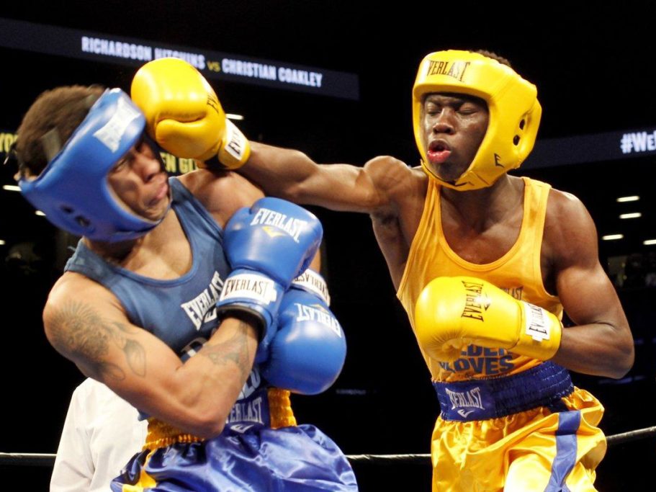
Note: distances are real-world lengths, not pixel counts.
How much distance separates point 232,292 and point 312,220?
0.24m

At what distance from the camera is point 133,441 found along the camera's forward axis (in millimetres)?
2413

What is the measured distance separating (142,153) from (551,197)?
1.24m

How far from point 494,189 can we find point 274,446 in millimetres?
1106

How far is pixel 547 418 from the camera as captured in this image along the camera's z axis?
2315 millimetres

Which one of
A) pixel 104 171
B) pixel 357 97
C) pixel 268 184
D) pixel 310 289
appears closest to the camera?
pixel 104 171

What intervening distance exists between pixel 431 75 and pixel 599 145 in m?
8.81

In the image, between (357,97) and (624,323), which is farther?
(357,97)

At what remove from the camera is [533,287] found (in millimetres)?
2368

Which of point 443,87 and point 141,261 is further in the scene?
point 443,87

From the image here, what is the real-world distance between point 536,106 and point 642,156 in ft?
28.1

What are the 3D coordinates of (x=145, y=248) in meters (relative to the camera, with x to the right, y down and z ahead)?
(-0.33, 0.01, 1.69)

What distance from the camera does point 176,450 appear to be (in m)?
1.64

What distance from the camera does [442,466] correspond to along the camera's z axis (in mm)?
2447

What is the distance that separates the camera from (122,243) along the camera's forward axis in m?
1.66

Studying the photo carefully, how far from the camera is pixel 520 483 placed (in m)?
2.20

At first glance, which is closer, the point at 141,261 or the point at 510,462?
the point at 141,261

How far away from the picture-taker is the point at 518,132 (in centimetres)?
239

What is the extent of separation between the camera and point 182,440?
5.42 ft

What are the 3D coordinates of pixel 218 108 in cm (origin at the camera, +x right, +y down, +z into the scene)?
(-22, -27, 184)

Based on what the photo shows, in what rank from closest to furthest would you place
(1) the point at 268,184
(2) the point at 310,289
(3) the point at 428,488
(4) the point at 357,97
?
(2) the point at 310,289 < (1) the point at 268,184 < (3) the point at 428,488 < (4) the point at 357,97

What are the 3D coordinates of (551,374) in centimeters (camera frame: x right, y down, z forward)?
(58, 34, 241)

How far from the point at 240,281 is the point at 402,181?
0.98 metres
